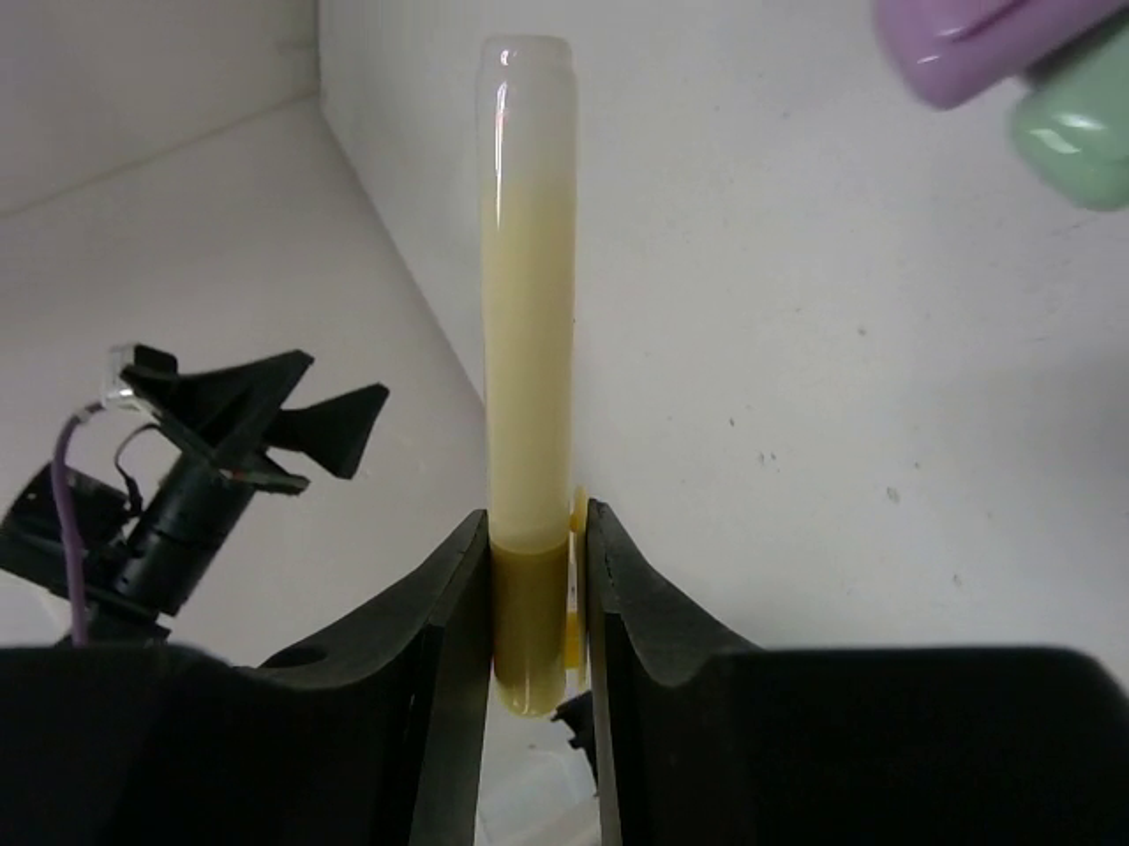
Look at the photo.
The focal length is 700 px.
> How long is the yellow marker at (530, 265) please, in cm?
About 11.1cm
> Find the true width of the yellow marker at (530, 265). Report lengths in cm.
About 1.4cm
